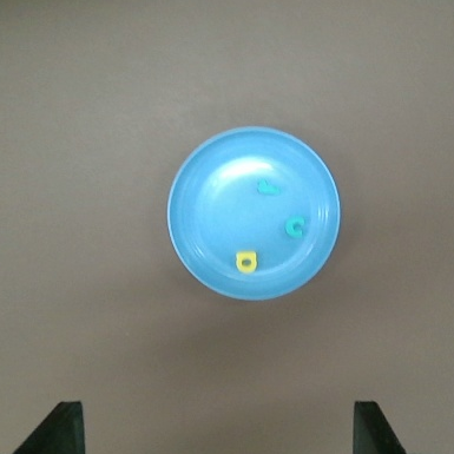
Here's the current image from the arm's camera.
how much further does the gripper need to advance to be level with the blue plate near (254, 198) 38.4 centimetres.
Relative to my fingertips, how far to the side is the blue plate? 1.6 centimetres right.
